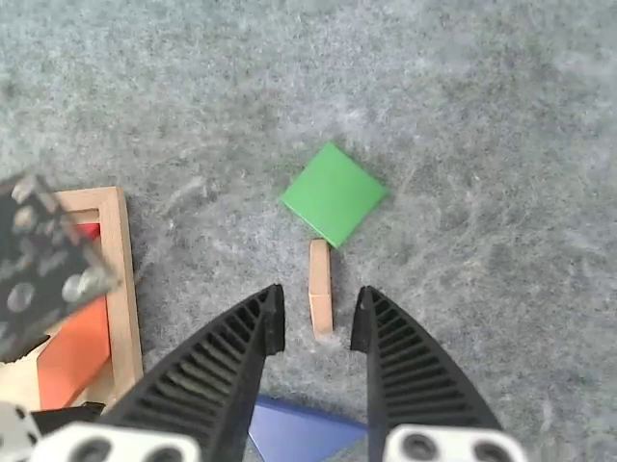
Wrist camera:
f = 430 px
Q1. Estimate how far the spot at 195,240 lies from the spot at 597,350 in the physical scene. Reply in plain English.
A1. That's roughly 193 mm.

Q2. how far away is the spot at 597,350 from the camera in this shot
Reply in plain English.
A2. Approximately 198 mm.

Q3. What's the depth to the spot at 353,244? Reply in plain English.
A3. Estimated at 206 mm.

